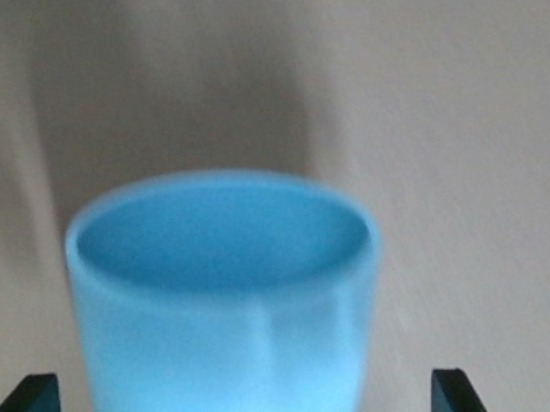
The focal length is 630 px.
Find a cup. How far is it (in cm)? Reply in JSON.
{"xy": [225, 284], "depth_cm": 18.8}
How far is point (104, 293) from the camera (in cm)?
14.9
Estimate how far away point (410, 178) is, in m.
0.205
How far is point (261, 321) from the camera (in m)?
0.149
